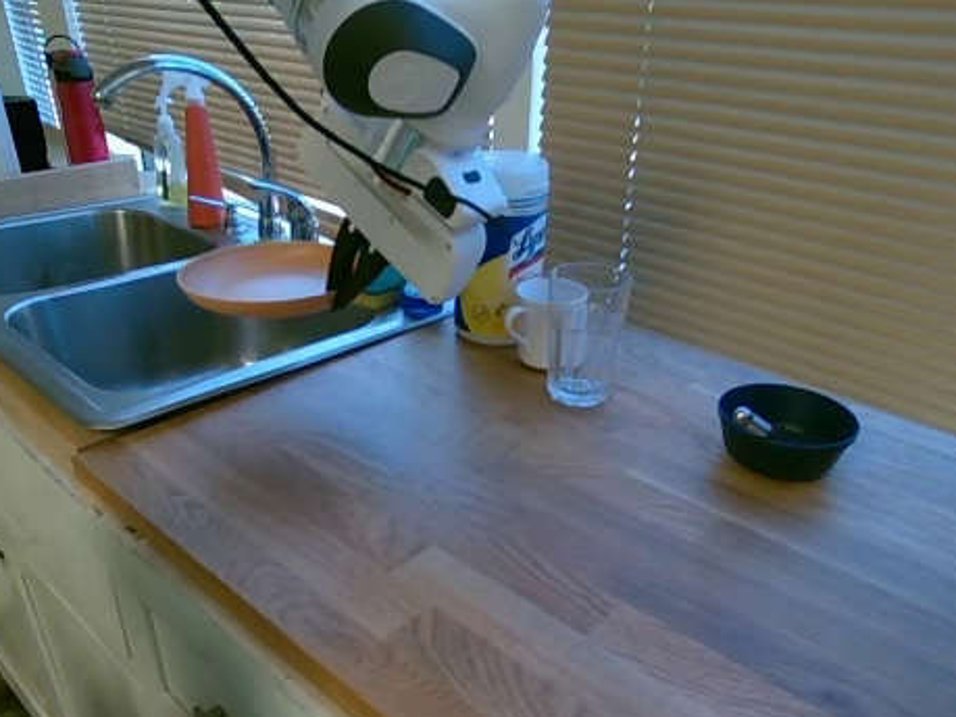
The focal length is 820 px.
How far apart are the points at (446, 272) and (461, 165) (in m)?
0.084
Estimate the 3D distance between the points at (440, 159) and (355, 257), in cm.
14.5
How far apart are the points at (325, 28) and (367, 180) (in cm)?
18.2
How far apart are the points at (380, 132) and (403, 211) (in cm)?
7.0
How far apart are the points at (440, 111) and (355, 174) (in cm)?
14.5
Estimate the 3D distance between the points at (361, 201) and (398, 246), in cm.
5.4
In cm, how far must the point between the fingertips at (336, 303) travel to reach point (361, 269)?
6.2
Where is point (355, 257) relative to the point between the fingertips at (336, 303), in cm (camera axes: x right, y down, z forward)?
2.4, -3.2, -5.2
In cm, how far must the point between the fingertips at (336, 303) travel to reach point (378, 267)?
6.8
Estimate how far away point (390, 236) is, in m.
0.710
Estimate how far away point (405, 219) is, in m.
0.697
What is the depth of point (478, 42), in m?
0.566
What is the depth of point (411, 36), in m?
0.524
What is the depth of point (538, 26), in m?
0.583
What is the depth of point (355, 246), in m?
0.749
